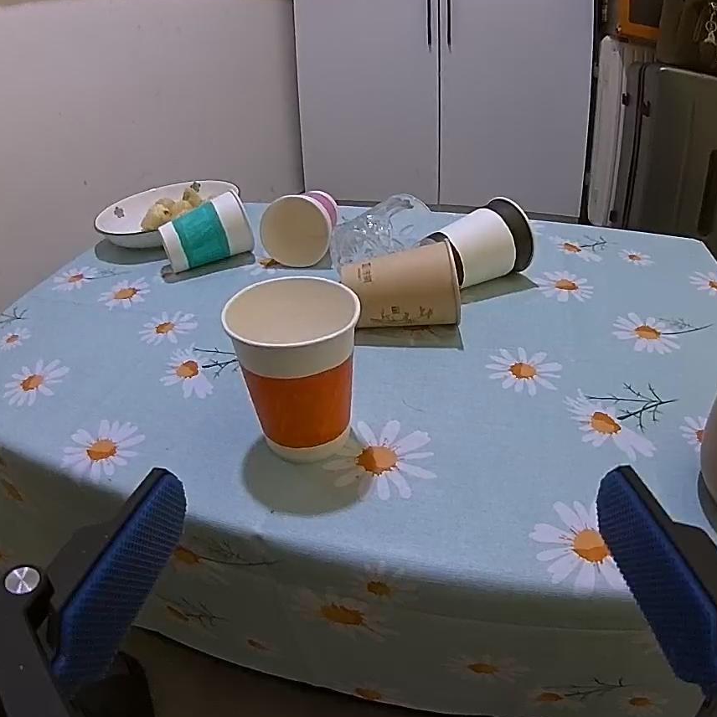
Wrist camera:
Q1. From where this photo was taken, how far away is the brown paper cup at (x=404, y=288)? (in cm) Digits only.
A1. 38.5

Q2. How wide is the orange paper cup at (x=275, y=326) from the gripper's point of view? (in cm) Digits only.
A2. 5.8

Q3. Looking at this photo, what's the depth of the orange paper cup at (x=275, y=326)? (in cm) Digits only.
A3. 29.7

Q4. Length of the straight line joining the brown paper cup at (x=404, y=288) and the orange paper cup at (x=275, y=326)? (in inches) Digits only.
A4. 4.8

